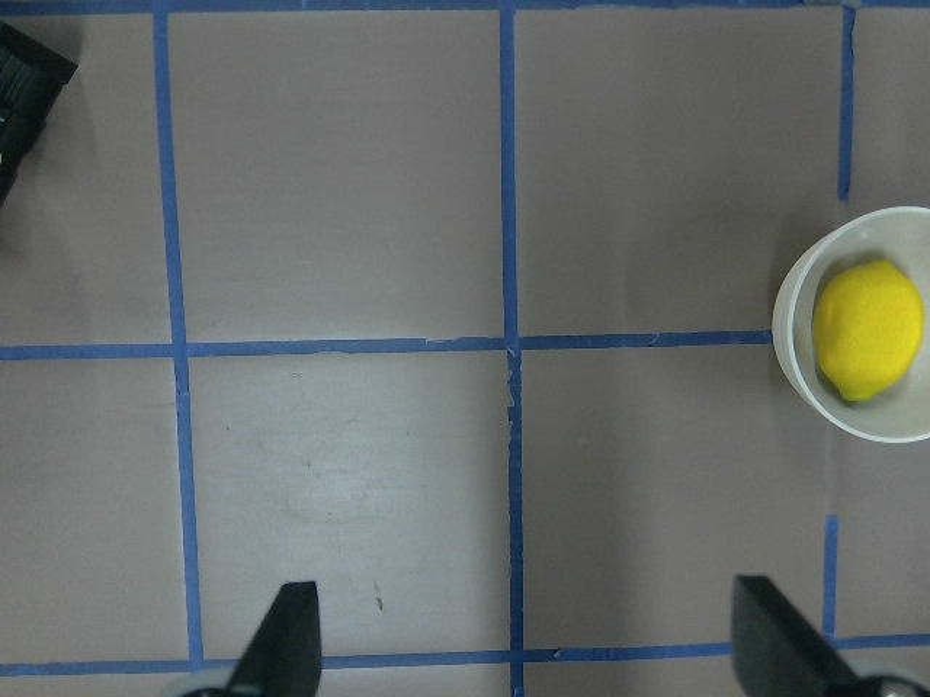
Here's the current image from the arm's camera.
Taken left-right from the claw, the lemon is located 0.25 m right.
Taken left-right from the claw, the bowl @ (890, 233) is located 0.27 m right.
Seen from the hand camera, aiming at the bowl calls for a shift up.
